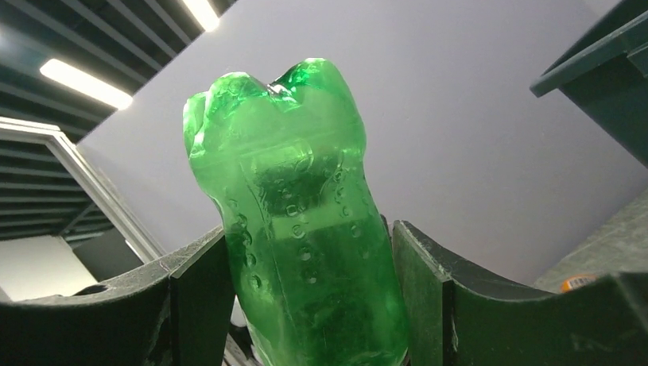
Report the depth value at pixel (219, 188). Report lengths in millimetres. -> 112 mm.
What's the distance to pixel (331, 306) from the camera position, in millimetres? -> 107 mm.
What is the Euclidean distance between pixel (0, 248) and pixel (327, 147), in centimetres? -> 410.6 cm.
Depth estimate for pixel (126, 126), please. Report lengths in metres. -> 0.768 m.
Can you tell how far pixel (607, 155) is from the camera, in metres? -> 0.676 m.
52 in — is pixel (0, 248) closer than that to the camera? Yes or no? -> No.
